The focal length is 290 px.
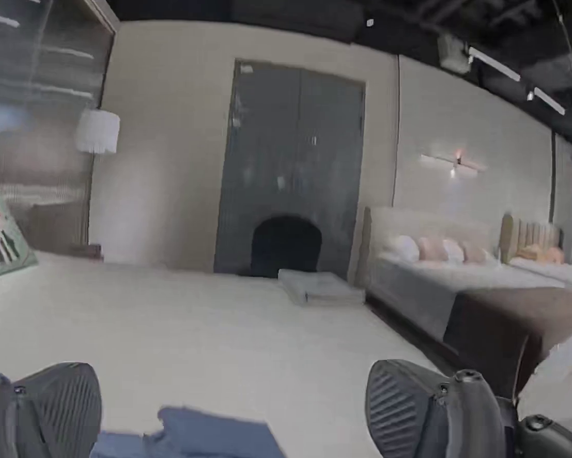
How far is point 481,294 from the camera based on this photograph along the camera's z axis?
155.3 centimetres

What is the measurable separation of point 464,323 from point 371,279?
4.416ft

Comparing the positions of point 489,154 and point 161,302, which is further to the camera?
point 489,154

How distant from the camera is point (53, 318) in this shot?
1.955 feet

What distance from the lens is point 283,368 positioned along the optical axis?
2.061ft

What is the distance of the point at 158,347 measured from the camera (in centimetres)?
61.6

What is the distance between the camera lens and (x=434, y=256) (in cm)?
266.5

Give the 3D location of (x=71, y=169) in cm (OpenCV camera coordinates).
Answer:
(-188.7, -54.4, 209.5)

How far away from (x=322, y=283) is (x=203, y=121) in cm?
216.1

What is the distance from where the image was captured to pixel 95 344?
1.806 feet

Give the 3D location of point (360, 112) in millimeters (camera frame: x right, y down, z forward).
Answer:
(844, -1260, 3025)

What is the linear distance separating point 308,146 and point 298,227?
1.200 m

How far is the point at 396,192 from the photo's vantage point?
3187 mm

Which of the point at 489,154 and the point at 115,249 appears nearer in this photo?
the point at 115,249

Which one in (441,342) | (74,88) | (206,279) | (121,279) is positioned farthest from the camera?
(74,88)

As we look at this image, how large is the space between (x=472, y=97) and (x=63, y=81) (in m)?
4.665

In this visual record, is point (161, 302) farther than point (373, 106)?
No

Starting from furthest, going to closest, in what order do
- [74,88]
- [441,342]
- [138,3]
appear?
[138,3] → [74,88] → [441,342]

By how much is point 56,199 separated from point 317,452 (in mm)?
2540

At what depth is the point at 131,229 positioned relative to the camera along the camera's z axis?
8.733 ft

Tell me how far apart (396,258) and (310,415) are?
2397 millimetres

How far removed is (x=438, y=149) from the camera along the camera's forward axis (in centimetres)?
324.1

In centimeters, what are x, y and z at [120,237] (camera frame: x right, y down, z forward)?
(-166.5, 8.8, 264.2)
